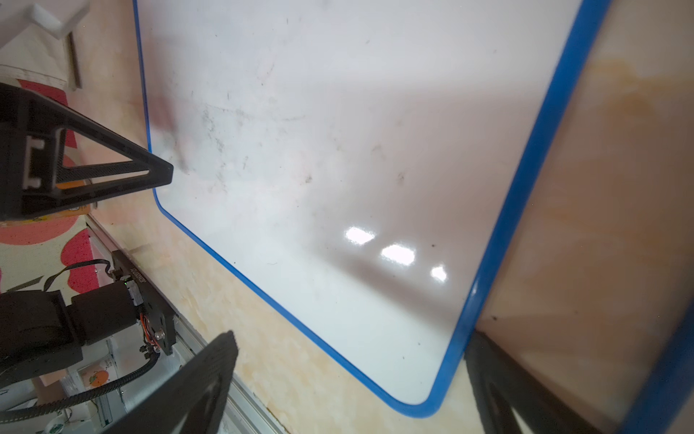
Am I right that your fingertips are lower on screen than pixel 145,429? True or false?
false
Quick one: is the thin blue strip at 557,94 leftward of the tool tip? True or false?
false
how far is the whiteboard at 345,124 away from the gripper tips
3 inches
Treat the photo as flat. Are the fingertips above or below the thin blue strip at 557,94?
below
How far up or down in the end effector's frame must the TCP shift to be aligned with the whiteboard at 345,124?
3 inches up
